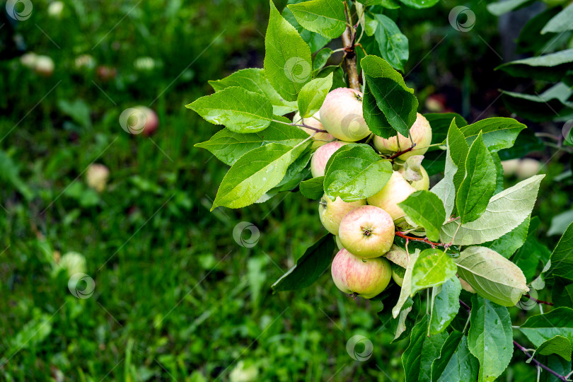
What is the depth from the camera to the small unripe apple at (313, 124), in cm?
143.6
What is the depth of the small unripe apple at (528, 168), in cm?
286.4
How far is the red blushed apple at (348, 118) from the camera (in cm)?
140.2
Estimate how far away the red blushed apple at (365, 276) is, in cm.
140.2
